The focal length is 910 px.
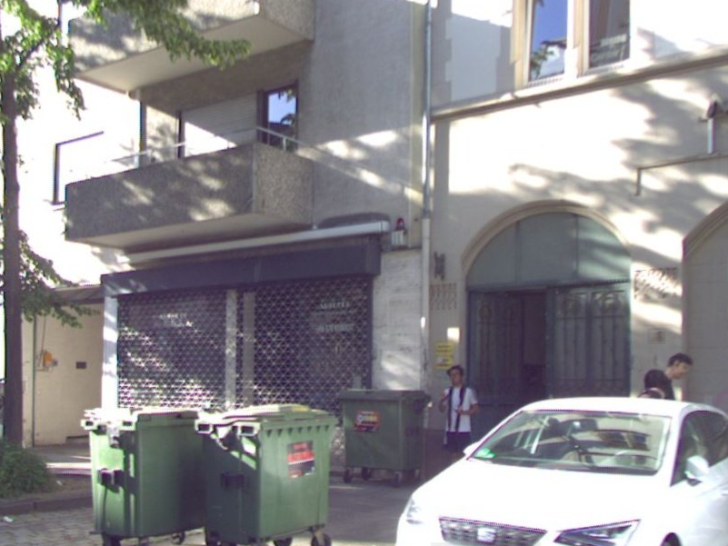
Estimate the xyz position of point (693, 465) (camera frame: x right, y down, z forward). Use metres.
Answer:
(2.18, 1.27, 6.36)

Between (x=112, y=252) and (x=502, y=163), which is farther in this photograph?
(x=112, y=252)

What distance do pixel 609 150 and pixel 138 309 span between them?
895 centimetres

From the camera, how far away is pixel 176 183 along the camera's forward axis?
14.8 meters

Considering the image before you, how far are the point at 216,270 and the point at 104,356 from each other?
370cm

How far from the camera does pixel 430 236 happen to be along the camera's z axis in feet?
45.0

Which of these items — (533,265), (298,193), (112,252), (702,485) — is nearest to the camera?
(702,485)

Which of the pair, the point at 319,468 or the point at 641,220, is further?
the point at 641,220

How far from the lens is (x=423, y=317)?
13.5 meters

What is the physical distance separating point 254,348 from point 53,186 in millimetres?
6718

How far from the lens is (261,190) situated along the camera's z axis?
1391 cm

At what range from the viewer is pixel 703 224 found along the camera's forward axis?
11.7m

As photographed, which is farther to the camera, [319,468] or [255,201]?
[255,201]

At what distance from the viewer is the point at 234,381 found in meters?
15.5

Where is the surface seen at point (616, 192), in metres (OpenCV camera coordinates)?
(3.18, -0.98, 12.34)

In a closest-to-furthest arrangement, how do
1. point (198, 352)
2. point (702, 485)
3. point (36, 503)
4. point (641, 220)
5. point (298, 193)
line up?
point (702, 485)
point (36, 503)
point (641, 220)
point (298, 193)
point (198, 352)

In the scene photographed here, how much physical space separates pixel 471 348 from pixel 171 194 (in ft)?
17.7

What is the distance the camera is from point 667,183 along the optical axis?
1202cm

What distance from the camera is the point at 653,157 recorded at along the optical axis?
12.1 m

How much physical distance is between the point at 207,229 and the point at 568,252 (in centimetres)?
568

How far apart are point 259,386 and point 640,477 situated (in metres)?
9.95

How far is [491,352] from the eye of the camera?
1384 cm

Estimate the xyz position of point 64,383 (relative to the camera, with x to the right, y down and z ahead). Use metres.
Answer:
(-7.01, 2.48, 20.37)
